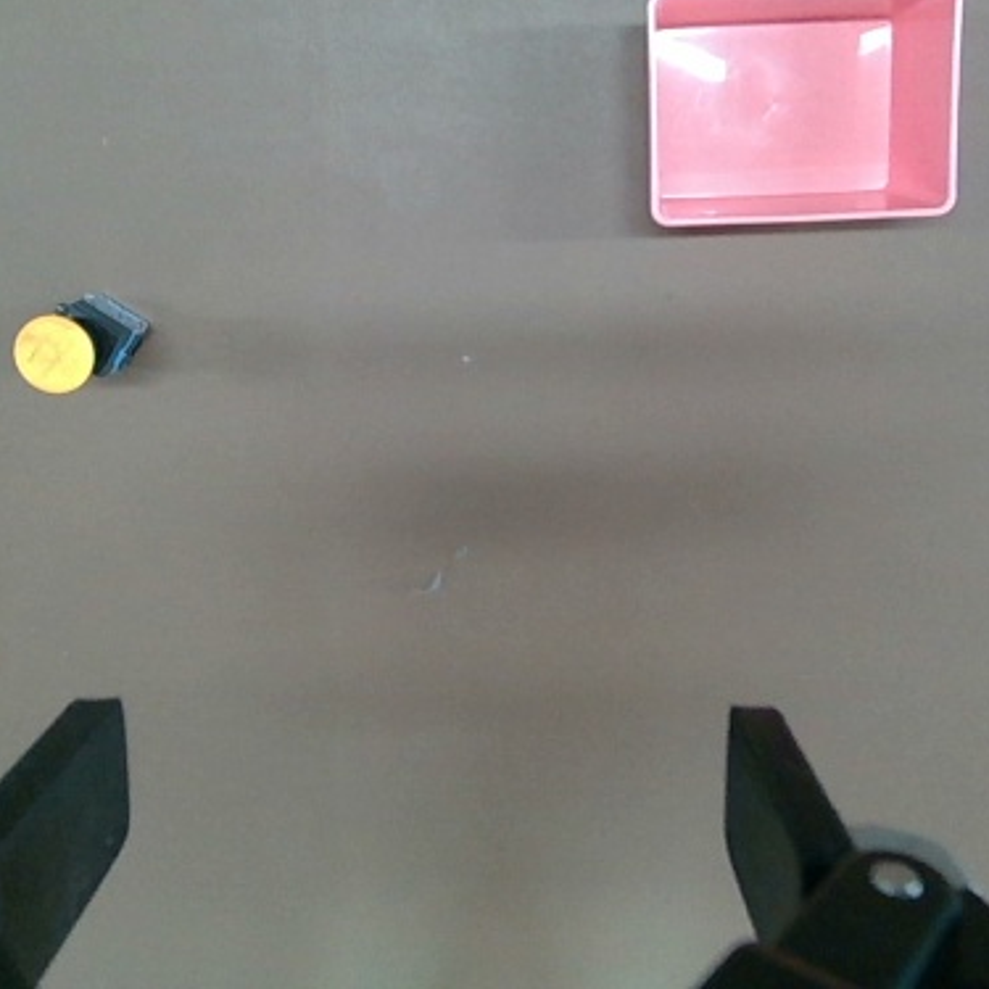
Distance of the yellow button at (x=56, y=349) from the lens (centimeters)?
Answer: about 49.7 cm
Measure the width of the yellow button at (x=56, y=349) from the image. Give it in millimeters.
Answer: about 38 mm
